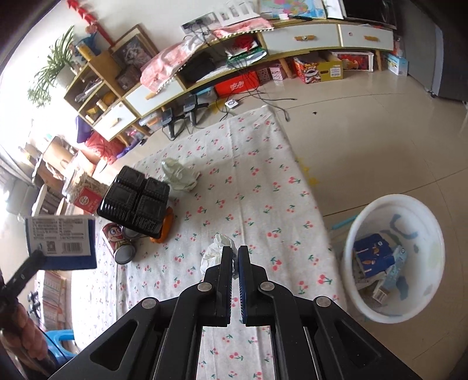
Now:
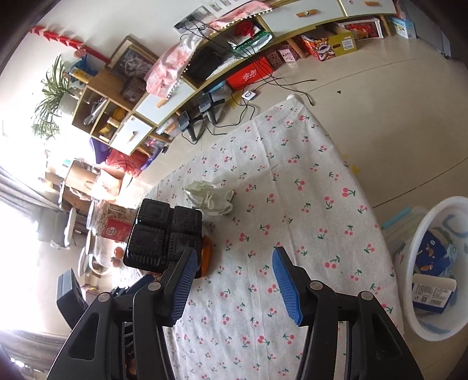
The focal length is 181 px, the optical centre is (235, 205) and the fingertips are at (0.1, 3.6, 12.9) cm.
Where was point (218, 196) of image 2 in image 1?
[186, 172]
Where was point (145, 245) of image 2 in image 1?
[119, 199]
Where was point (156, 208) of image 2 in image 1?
[133, 174]
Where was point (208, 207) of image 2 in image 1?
[177, 178]
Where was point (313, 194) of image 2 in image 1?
[264, 179]
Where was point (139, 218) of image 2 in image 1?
[117, 179]
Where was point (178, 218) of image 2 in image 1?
[150, 186]
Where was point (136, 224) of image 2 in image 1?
[114, 183]
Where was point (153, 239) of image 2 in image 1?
[126, 197]
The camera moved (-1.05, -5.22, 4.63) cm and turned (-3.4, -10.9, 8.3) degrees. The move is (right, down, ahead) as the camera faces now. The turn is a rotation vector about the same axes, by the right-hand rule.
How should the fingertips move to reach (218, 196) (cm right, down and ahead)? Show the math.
Same point in image 1: (186, 172)
Lens distortion: small
Corrected for the turn = (186, 172) rotated by (3.4, 10.9, -8.3) degrees = (216, 167)
Disparity in y = 167 - 196 = -29 px
Pixels from centre = 167 - 205 = -38 px
Depth = (focal length * move down - pixels from centre * move ahead) / disparity = (181 * (-5.22) - (-38) * 4.63) / (-29) = (-944.82 - (-175.94)) / (-29) = -768.88 / (-29) = 26.5 cm
Right of the camera = (x - centre x) * depth / focal length = (218 - 235) * 26.5 / 181 = -2.5 cm
Down from the camera = (y - centre y) * depth / focal length = (196 - 205) * 26.5 / 181 = -1.3 cm
From the fingertips = (right, down, depth) - fingertips = (-2.5, -1.3, 26.5) - (0.1, 3.6, 12.9) = (-2.6, -4.9, 13.6) cm
Between the fingers? no
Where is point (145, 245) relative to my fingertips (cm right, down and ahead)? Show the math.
Same point in image 1: (119, 199)
Lens distortion: noticeable, but triangulation still works here
Corrected for the turn = (119, 199) rotated by (3.4, 10.9, -8.3) degrees = (162, 202)
Disparity in y = 202 - 245 = -43 px
Pixels from centre = 202 - 205 = -3 px
Depth = (focal length * move down - pixels from centre * move ahead) / disparity = (181 * (-5.22) - (-3) * 4.63) / (-43) = (-944.82 - (-13.89)) / (-43) = -930.93 / (-43) = 21.6 cm
Right of the camera: about -11.9 cm
Down from the camera: about 5.4 cm
From the fingertips = (right, down, depth) - fingertips = (-11.9, 5.4, 21.6) - (0.1, 3.6, 12.9) = (-12.0, 1.8, 8.7) cm
Between the fingers? no
